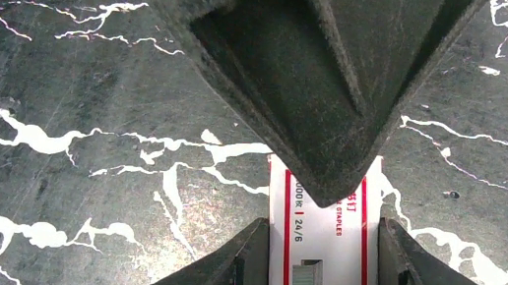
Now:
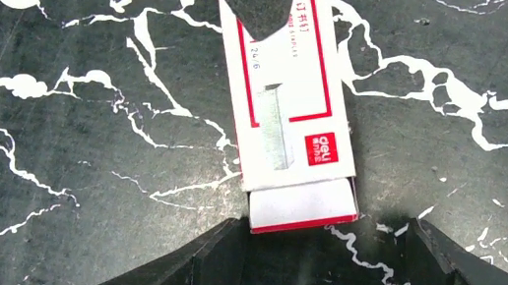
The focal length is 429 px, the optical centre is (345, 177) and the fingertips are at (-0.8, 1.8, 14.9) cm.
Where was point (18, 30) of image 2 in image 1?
[43, 176]
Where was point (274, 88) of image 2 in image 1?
[312, 264]
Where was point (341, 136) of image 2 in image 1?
out of view
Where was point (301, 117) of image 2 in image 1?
out of view
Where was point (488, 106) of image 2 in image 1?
out of view
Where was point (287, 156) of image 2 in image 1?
out of view
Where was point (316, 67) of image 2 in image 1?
[358, 248]
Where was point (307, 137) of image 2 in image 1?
out of view
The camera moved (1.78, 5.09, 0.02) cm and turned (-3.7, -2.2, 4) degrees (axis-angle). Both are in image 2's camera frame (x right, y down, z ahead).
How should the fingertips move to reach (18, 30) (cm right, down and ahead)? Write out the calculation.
Same point in image 1: (43, 176)
Lens distortion: small
Corrected for the turn = (43, 176) rotated by (3.7, 2.2, -4) degrees = (66, 169)
Parallax in y = 169 - 30 = 139 px
Pixels from centre = 169 - 177 = -8 px
Depth = (focal length × move down - pixels from centre × move ahead) / parallax = (429 × 5.09 - (-8) × 0.02) / 139 = (2183.61 - (-0.16)) / 139 = 2183.77 / 139 = 15.7 cm
Right of the camera ≈ -12.2 cm
Down from the camera ≈ -5.5 cm
Offset = (right, down, depth) - fingertips = (-12.2, -5.5, 15.7) - (-0.8, 1.8, 14.9) = (-11.4, -7.3, 0.8) cm
Would closing now pinch that exact spot? no
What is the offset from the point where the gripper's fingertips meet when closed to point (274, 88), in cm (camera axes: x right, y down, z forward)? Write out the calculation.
Same point in image 1: (312, 264)
Lens distortion: small
Corrected for the turn = (312, 264) rotated by (3.7, 2.2, -4) degrees = (334, 237)
Parallax in y = 237 - 88 = 149 px
Pixels from centre = 237 - 177 = 60 px
Depth = (focal length × move down - pixels from centre × move ahead) / parallax = (429 × 5.09 - 60 × 0.02) / 149 = (2183.61 - 1.2) / 149 = 2182.41 / 149 = 14.6 cm
Right of the camera = (x - centre x) × depth / focal length = (274 - 345) × 14.6 / 429 = -2.4 cm
Down from the camera = (y - centre y) × depth / focal length = (88 - 177) × 14.6 / 429 = -3.0 cm
Offset = (right, down, depth) - fingertips = (-2.4, -3.0, 14.6) - (-0.8, 1.8, 14.9) = (-1.6, -4.8, -0.3) cm
Would closing now pinch that exact spot? no
